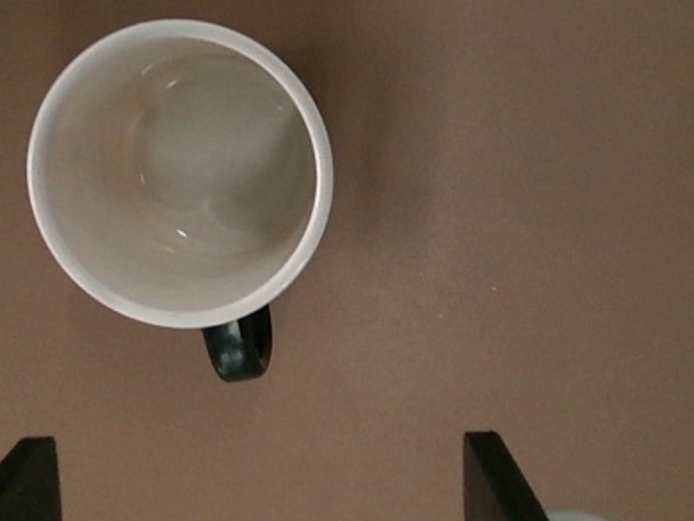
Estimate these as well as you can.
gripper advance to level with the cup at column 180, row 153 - 13.9 cm
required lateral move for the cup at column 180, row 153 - left
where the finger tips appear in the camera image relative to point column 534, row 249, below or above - below
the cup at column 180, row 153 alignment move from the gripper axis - left 4.3 cm, up 6.1 cm
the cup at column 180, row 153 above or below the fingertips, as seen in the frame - above
